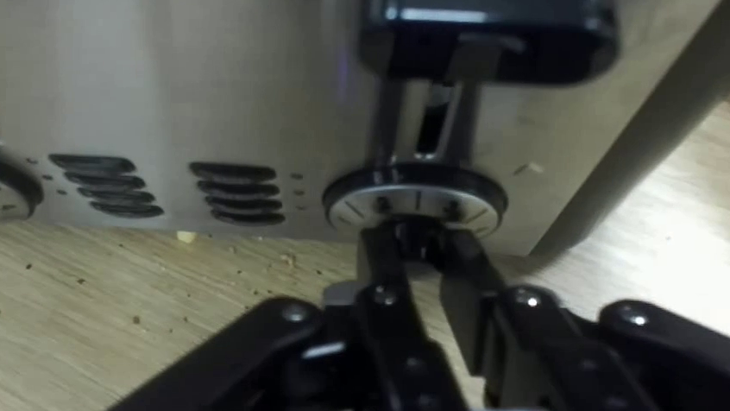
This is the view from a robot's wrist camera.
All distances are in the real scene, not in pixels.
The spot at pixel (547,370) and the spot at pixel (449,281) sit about 5.9cm from each other.
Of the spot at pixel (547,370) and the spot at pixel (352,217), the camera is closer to the spot at pixel (547,370).
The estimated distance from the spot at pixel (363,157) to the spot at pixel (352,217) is 2.4cm.
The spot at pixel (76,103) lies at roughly 14.0cm from the camera.
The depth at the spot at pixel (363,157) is 15.5cm.
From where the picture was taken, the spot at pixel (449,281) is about 15.9cm away.
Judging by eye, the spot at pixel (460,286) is 15.0cm from the camera.
